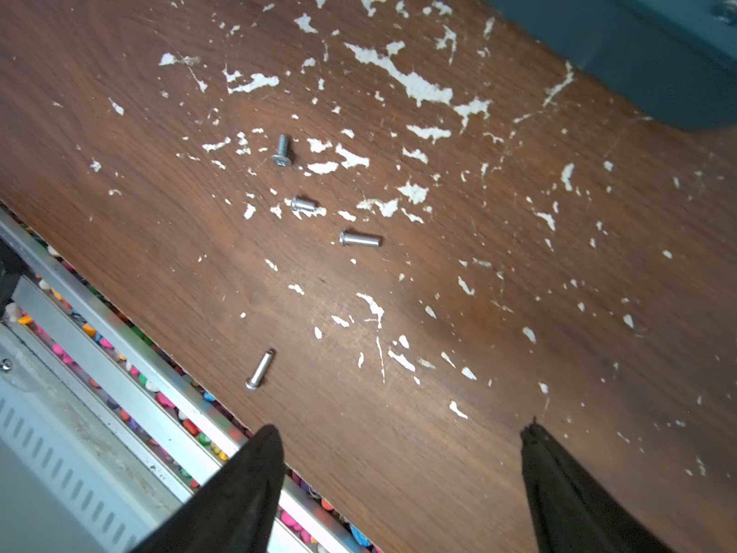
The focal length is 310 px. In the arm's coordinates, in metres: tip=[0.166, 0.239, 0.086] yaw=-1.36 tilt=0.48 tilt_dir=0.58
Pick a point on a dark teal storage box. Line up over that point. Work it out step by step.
Dark teal storage box: pixel (704, 72)
Going straight down, the gripper lands at: (426, 362)
Error right in the image ≈ 0.097 m
Error up in the image ≈ 0.112 m
Image right, in the arm's axes = (cos(yaw), sin(yaw)) = (cos(-1.36), sin(-1.36)) = (0.209, -0.978)
Image up, in the arm's axes = (-sin(yaw), cos(yaw)) = (0.978, 0.209)
Move = error right × image right + error up × image up = 0.097 × (0.209, -0.978) + 0.112 × (0.978, 0.209) = (0.130, -0.071) m
New position = tip + move = (0.166, 0.239) + (0.130, -0.071) = (0.296, 0.168) m
Distance to move = √(0.130² + (-0.071)²) = 0.148 m
Lined up before the move (within 0.02 m)? 0.148 ≥ 0.02, so no
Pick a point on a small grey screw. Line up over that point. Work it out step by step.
Small grey screw: pixel (281, 158)
Going straight down, the gripper lands at: (426, 362)
Error right in the image ≈ -0.084 m
Error up in the image ≈ 0.107 m
Image right, in the arm's axes = (cos(yaw), sin(yaw)) = (cos(-1.36), sin(-1.36)) = (0.209, -0.978)
Image up, in the arm's axes = (-sin(yaw), cos(yaw)) = (0.978, 0.209)
Move = error right × image right + error up × image up = -0.084 × (0.209, -0.978) + 0.107 × (0.978, 0.209) = (0.087, 0.105) m
New position = tip + move = (0.166, 0.239) + (0.087, 0.105) = (0.253, 0.344) m
Distance to move = √(0.087² + 0.105²) = 0.136 m
Lined up before the move (within 0.02 m)? 0.136 ≥ 0.02, so no
